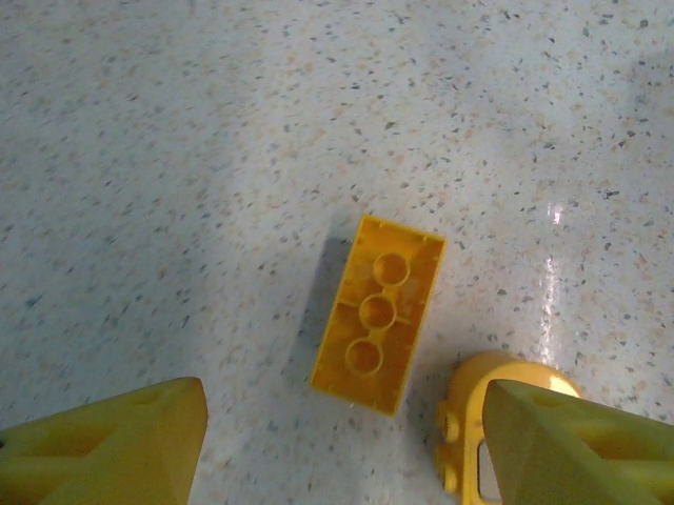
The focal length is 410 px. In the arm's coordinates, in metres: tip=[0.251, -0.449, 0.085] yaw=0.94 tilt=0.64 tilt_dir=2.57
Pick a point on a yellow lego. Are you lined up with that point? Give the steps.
Yellow lego: at (365, 351)
Where the gripper would land if it went straight down: (350, 374)
Offset right in the image ≈ 0.005 m
Offset up in the image ≈ 0.008 m
Image right, in the arm's axes = (cos(yaw), sin(yaw)) = (cos(0.94), sin(0.94)) = (0.590, 0.808)
Image up, in the arm's axes = (-sin(yaw), cos(yaw)) = (-0.808, 0.590)
Move = offset right × image right + offset up × image up = 0.005 × (0.590, 0.808) + 0.008 × (-0.808, 0.590) = (-0.004, 0.009) m
Target = tip + move = (0.251, -0.449) + (-0.004, 0.009) = (0.247, -0.440) m
Length of the move = √((-0.004)² + 0.009²) = 0.010 m
Lined up (within 0.02 m)? 0.010 < 0.02, so yes
